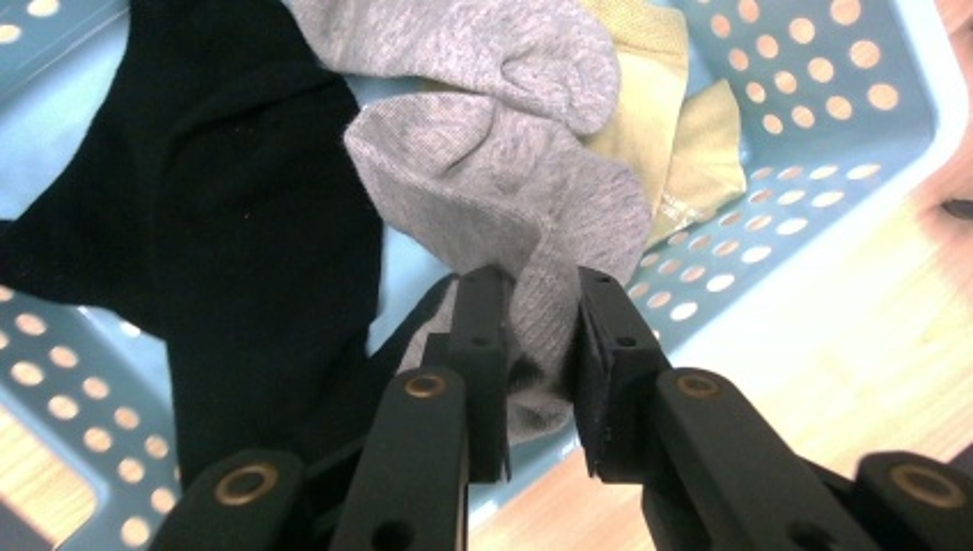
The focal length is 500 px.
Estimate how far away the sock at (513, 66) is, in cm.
18.2
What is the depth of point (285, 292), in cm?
19.4
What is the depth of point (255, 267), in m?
0.189
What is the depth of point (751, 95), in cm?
20.2
